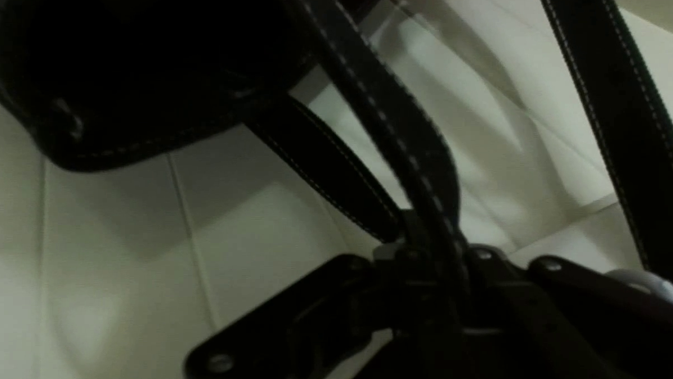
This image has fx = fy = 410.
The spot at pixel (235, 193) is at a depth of 27.8cm.
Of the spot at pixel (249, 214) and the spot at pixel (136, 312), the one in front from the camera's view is the spot at pixel (136, 312).
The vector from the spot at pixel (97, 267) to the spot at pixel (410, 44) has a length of 30.7cm.
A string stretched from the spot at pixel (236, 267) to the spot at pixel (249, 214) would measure 3.8cm.
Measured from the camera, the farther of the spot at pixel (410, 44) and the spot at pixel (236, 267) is the spot at pixel (410, 44).
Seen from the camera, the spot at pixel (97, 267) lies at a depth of 25.0cm.
